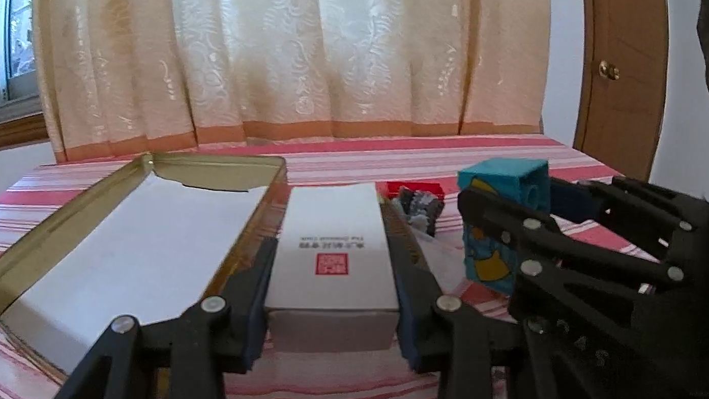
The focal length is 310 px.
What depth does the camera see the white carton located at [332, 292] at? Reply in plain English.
I'd say 0.088 meters.
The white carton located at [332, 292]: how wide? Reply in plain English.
0.039 meters wide.
